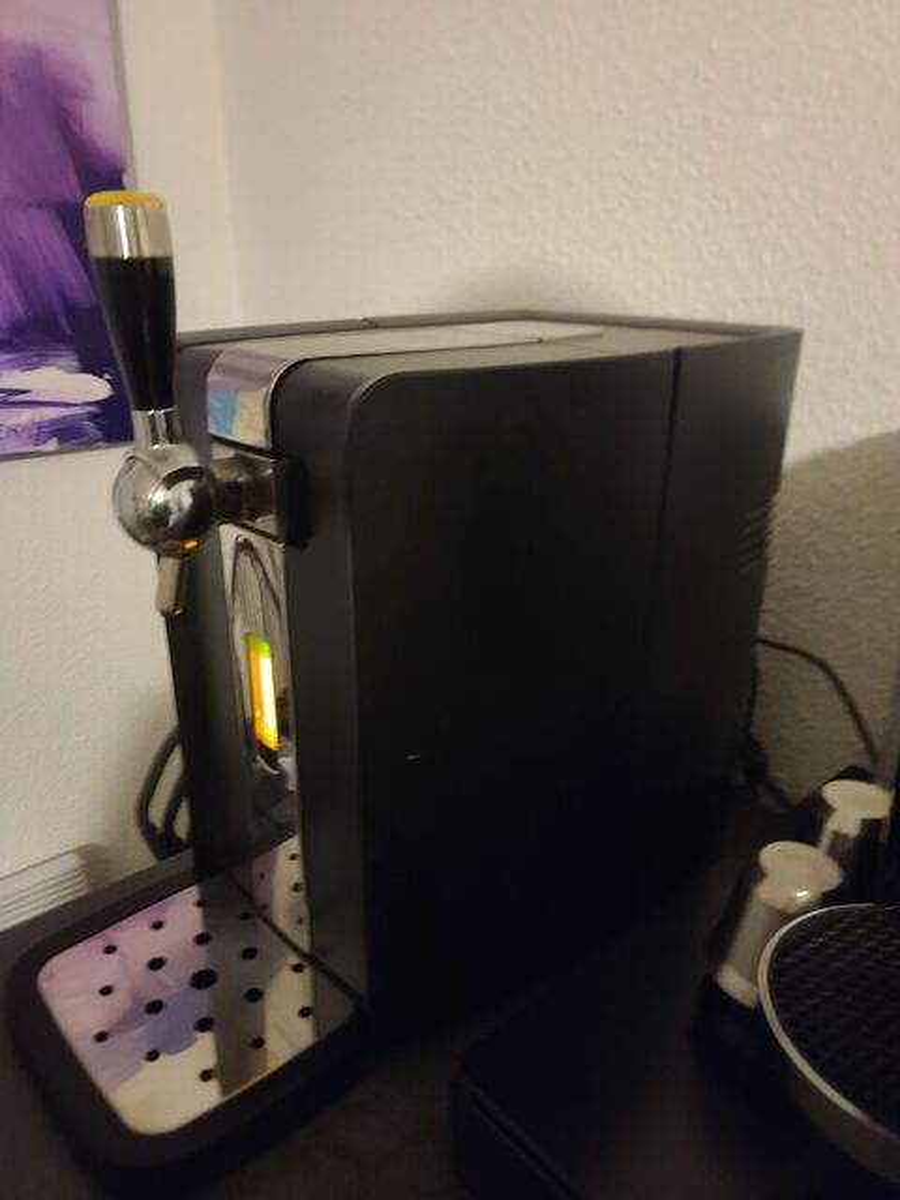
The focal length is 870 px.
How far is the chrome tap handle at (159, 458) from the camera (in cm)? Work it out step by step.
Edges: (123, 189), (176, 610)
True size: about 19.7 cm
Size in pixels = sqrt((176 - 123)^2 + (610 - 189)^2) = 424 px
Depth = focal length * true size / size in pixels = 870 * 19.7 / 424 = 40.4 cm
